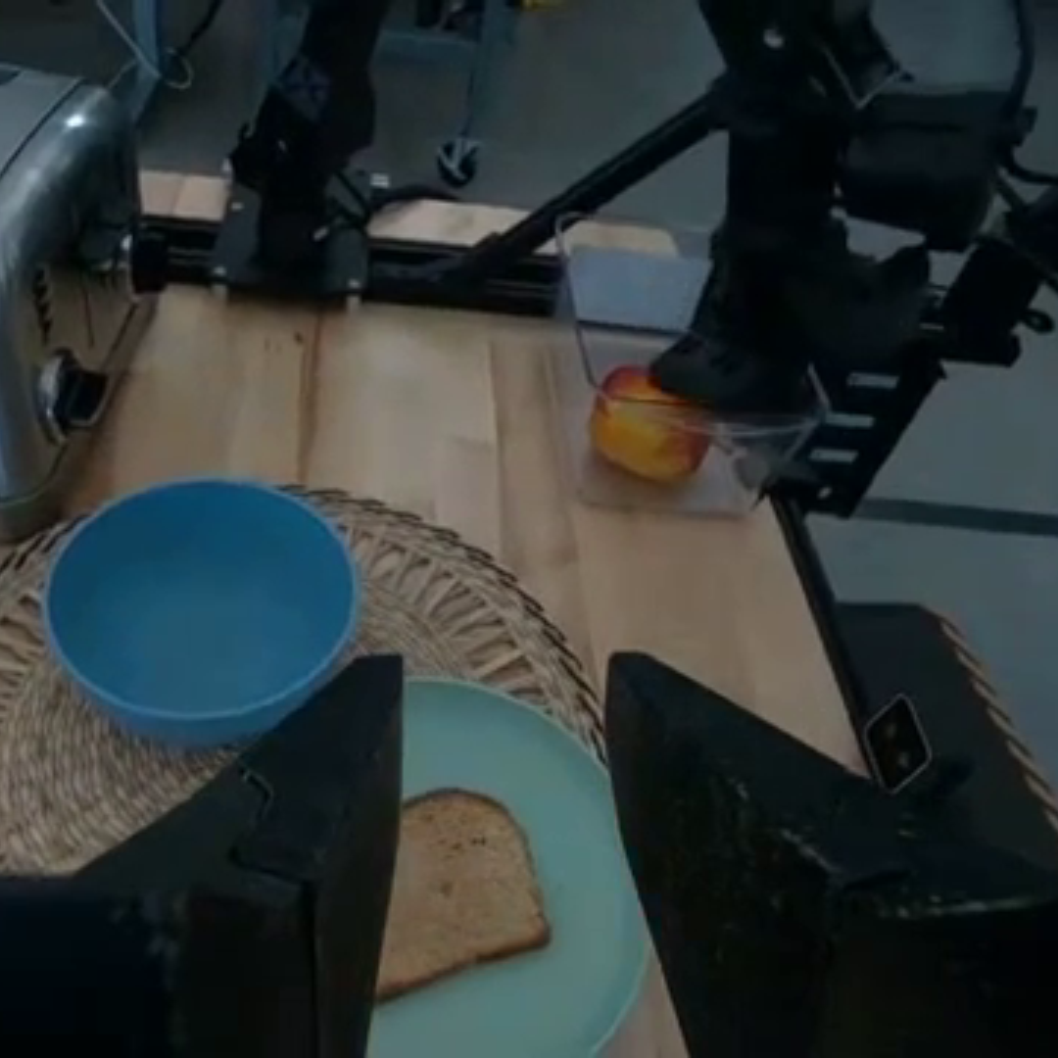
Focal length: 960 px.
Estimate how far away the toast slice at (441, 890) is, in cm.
43.3
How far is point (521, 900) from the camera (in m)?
0.436
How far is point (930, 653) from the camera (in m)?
1.774
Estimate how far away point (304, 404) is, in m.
0.695
